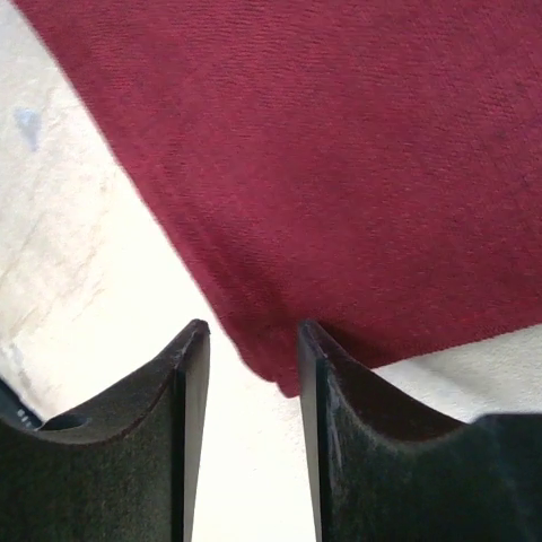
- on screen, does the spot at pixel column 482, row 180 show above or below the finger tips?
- above
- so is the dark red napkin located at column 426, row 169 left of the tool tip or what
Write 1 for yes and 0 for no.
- 0
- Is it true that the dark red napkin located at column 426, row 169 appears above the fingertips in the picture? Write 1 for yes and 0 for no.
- 1
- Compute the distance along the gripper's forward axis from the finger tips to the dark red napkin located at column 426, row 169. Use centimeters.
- 1.3 cm
